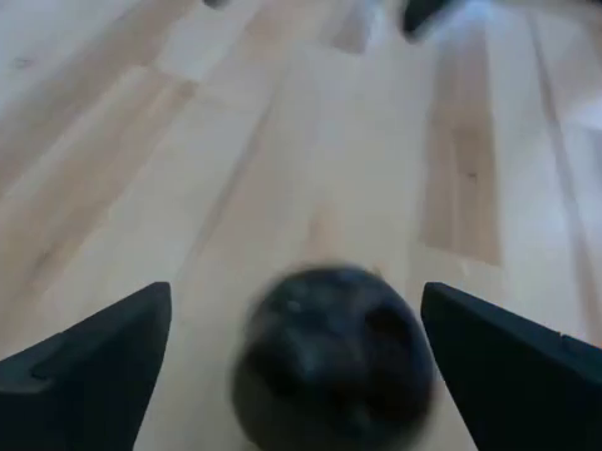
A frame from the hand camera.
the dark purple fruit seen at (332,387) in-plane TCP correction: 0.6 cm to the right, 1.6 cm down.
